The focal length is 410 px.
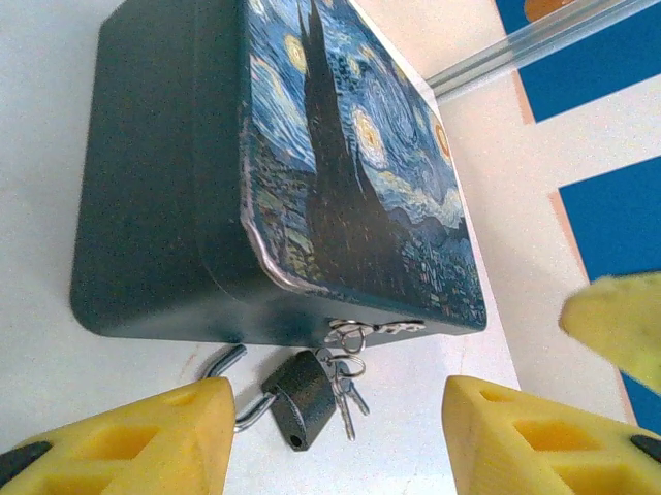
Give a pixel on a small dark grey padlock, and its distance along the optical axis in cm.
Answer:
[303,397], 16.7 cm

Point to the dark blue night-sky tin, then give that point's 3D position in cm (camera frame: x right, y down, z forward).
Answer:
(257, 165), at (-1.5, -1.6, 8.4)

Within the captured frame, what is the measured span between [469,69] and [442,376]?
1.770 feet

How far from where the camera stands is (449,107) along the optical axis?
0.711 m

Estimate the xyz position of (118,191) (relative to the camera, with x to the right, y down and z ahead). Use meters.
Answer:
(-0.059, -0.015, 0.112)

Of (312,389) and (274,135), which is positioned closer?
(274,135)

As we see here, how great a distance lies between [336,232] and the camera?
103 mm

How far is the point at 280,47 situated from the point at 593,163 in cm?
64.0

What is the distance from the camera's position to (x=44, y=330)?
109 millimetres

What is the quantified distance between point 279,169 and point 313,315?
43mm

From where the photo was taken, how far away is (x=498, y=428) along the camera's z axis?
0.067 meters

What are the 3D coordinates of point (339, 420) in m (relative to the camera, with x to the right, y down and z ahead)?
(0.004, 0.089, 0.206)

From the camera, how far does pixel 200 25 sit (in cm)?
10.1

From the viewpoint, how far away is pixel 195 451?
71 mm

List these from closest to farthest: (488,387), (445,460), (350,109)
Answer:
(488,387) → (350,109) → (445,460)

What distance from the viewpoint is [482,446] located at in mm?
70

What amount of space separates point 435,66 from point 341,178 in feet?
2.090

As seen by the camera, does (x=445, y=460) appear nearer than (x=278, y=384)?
No

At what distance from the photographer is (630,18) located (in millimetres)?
583
